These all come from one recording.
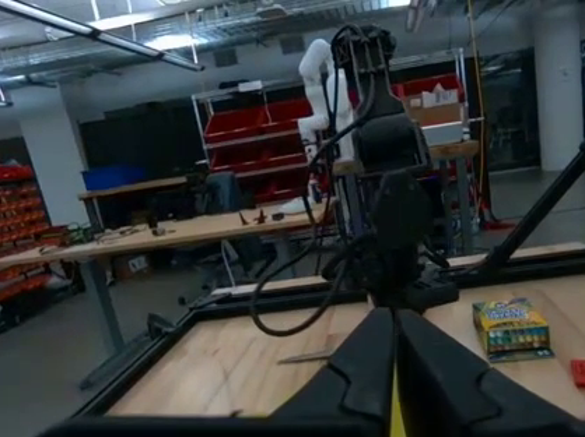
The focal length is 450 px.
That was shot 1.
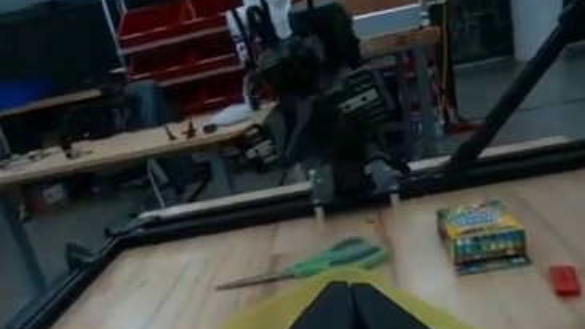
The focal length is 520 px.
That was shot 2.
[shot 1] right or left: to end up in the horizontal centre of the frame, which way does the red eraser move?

Left.

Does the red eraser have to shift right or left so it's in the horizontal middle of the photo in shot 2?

Left.

